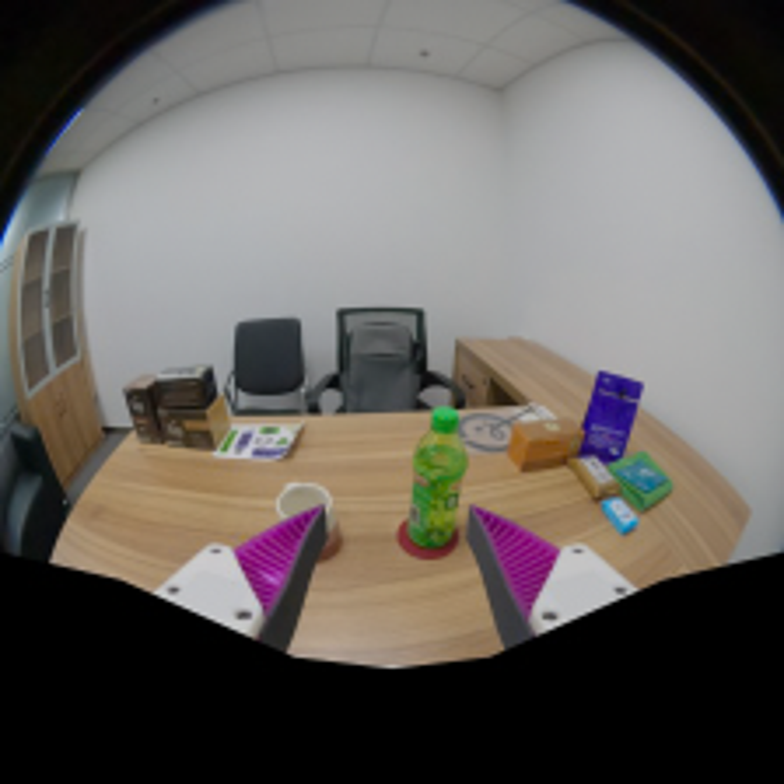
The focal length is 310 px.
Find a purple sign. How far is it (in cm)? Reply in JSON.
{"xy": [617, 414], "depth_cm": 51.9}
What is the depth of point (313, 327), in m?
1.642
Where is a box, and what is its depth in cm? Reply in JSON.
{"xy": [176, 411], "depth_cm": 52.2}
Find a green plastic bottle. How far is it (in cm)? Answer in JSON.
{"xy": [439, 481], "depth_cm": 33.3}
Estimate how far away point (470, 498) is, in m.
0.484
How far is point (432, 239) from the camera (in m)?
1.553
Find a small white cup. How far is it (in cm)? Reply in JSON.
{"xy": [302, 498], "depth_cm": 39.4}
